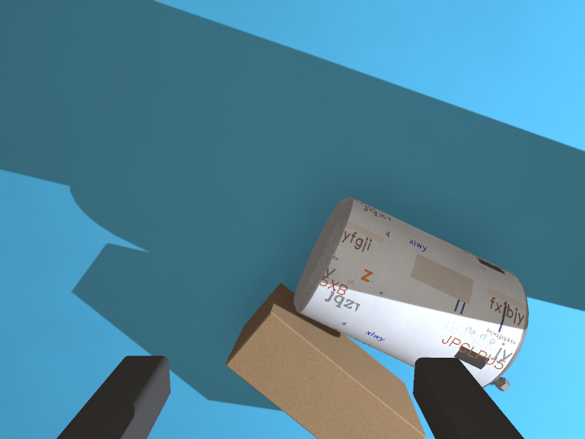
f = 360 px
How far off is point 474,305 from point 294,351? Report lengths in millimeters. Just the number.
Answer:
99
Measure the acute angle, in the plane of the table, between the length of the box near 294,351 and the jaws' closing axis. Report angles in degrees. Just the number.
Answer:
39
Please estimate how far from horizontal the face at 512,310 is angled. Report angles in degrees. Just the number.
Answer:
35
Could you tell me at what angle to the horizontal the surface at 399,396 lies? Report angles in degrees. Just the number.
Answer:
90
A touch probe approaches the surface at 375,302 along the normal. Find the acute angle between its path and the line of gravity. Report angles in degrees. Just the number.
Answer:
6
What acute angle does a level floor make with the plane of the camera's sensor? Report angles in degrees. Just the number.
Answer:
9
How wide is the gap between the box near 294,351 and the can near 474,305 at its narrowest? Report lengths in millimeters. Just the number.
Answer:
6
